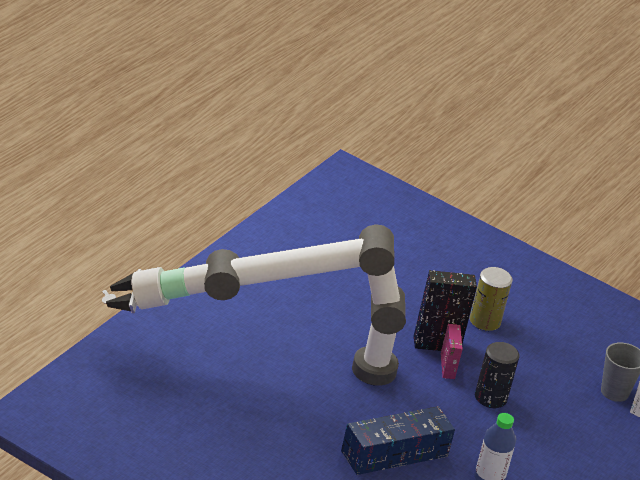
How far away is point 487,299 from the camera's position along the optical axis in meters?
4.673

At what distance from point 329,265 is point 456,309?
1.135 ft

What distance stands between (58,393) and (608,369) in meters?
1.089

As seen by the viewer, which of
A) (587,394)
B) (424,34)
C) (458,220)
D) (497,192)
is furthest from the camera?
(424,34)

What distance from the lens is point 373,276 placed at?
4.388m

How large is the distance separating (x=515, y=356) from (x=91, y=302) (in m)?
1.804

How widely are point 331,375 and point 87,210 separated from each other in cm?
193.0

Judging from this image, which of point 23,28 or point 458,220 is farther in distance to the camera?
point 23,28

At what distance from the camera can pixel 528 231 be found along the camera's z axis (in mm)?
6569

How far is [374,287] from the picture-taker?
4407 mm

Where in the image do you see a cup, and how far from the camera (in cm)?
(620, 371), 454.9 cm

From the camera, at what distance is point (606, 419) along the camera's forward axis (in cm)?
455.6

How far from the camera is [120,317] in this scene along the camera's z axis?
14.981ft

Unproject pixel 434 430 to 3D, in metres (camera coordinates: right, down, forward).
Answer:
(0.216, 0.359, 4.333)

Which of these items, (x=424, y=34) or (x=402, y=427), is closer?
(x=402, y=427)

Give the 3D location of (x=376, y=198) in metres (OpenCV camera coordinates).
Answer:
(0.124, -0.091, 5.042)

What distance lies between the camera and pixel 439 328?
460.9 centimetres

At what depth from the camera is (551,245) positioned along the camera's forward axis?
6.531 meters
